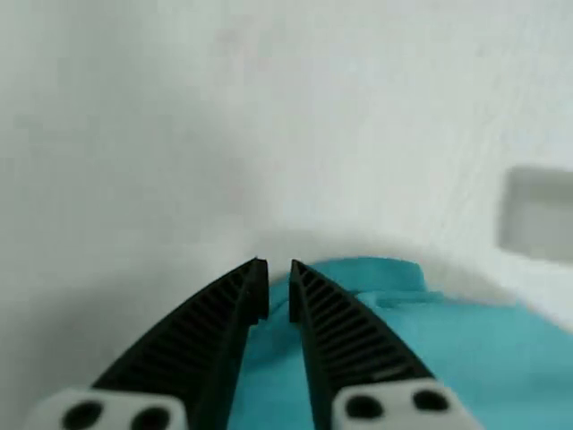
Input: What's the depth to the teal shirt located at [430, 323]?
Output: 0.145 m.
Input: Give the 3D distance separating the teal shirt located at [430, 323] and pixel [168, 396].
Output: 0.100 m.
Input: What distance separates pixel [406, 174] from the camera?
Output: 0.163 m.
